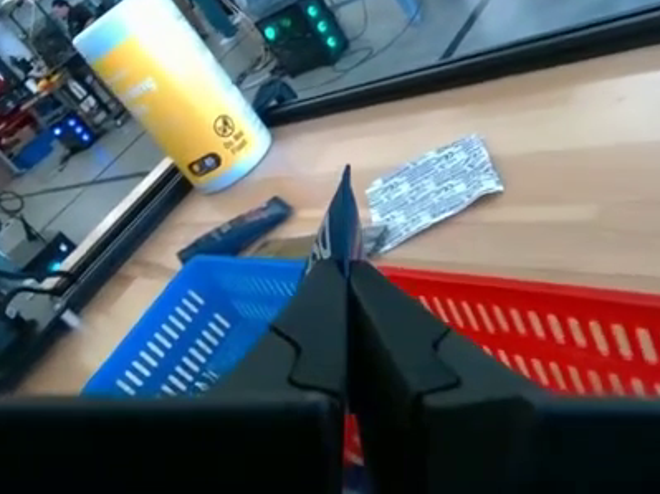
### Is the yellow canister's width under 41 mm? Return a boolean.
False

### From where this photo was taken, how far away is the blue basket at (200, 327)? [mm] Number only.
352

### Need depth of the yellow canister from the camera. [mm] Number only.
516

